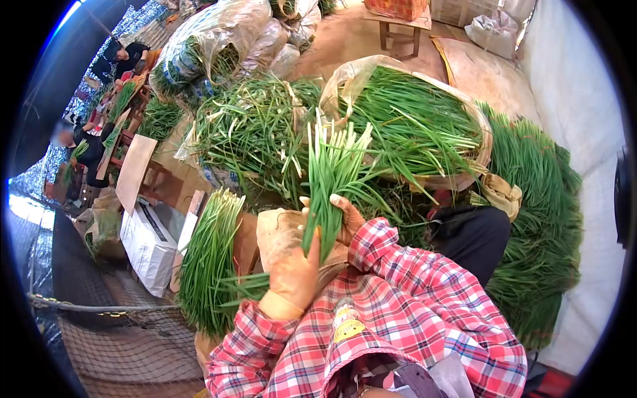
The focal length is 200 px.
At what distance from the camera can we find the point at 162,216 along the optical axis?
3.753 ft

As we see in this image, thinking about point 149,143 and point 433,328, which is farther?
point 149,143

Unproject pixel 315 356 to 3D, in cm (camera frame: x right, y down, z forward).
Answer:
(-0.7, 20.6, 20.5)

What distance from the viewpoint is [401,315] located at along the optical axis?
0.726ft

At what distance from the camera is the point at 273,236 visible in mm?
444

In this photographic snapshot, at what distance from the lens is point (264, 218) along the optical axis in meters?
0.465

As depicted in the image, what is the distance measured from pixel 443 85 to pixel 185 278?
1.143 meters

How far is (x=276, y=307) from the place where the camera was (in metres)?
0.279

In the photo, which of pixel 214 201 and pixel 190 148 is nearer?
pixel 214 201

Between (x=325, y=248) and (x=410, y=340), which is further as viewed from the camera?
(x=325, y=248)

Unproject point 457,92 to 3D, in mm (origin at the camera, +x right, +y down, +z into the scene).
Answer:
(479, -370, 521)

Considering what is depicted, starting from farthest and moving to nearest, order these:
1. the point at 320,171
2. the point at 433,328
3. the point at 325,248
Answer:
the point at 320,171
the point at 325,248
the point at 433,328

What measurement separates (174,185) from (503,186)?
70.12 inches

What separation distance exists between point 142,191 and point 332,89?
1438 millimetres

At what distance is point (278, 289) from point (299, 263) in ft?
0.186

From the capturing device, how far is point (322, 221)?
0.349 m

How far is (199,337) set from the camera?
0.536 metres

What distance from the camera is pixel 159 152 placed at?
1.317 m

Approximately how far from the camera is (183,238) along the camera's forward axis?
66.0 centimetres

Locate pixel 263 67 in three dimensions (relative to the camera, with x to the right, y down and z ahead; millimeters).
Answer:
(-278, -633, 816)

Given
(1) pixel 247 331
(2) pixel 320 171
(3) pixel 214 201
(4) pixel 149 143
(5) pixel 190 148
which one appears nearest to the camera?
(1) pixel 247 331

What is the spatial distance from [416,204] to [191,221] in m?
0.852

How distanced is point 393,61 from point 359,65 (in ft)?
0.465
